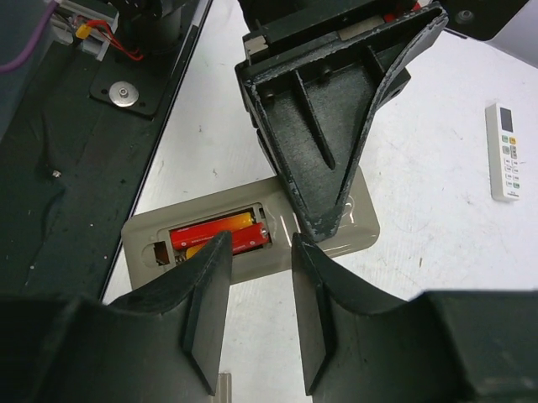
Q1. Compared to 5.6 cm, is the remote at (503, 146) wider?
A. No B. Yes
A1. A. No

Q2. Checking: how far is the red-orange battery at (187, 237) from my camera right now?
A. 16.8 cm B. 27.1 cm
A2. A. 16.8 cm

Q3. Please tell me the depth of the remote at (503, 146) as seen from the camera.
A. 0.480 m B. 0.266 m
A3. A. 0.480 m

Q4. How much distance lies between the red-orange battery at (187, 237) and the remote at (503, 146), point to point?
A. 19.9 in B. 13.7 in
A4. A. 19.9 in

